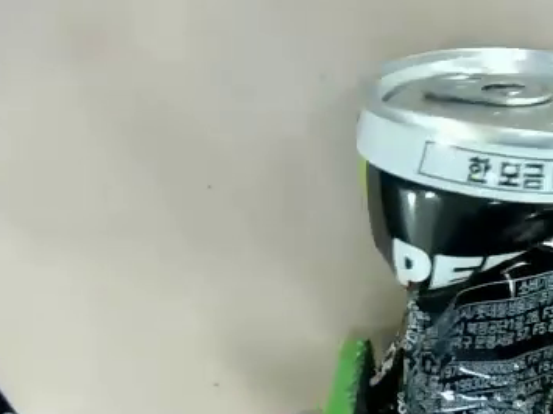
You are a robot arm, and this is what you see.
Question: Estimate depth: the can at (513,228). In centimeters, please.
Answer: 8.2 cm.

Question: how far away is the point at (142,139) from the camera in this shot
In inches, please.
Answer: 6.0 in.

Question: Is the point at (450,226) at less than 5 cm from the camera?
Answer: No.

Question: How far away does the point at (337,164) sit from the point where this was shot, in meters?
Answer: 0.140 m.

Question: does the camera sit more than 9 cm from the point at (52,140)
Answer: Yes.

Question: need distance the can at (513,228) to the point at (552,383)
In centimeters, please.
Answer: 3.9 cm.

